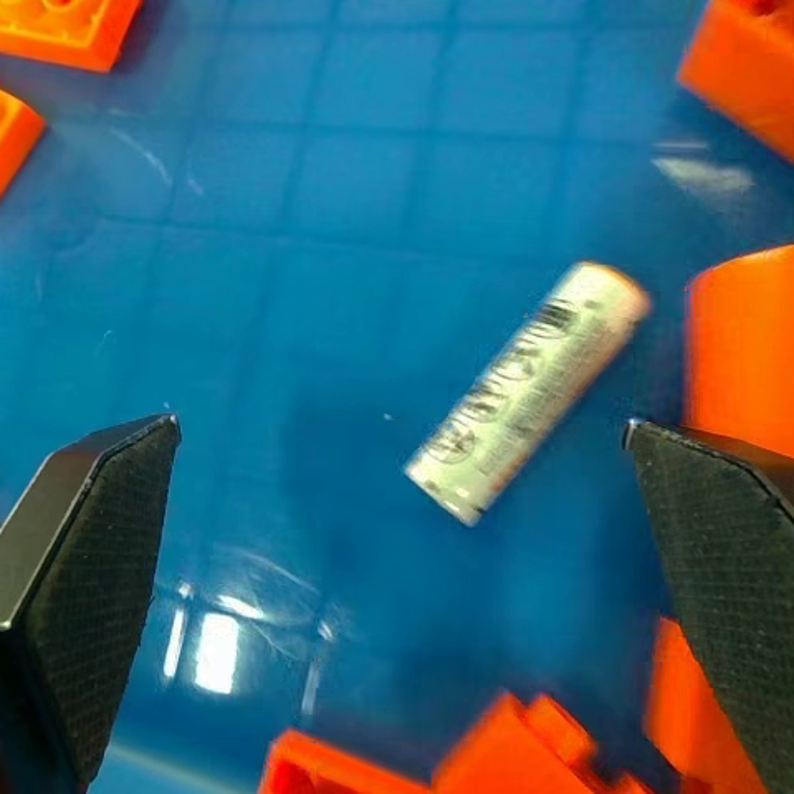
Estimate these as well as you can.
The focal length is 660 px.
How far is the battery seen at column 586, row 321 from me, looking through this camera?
~11.2 cm.

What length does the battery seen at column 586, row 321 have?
~5.1 cm.

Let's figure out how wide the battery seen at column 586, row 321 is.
~1.5 cm.

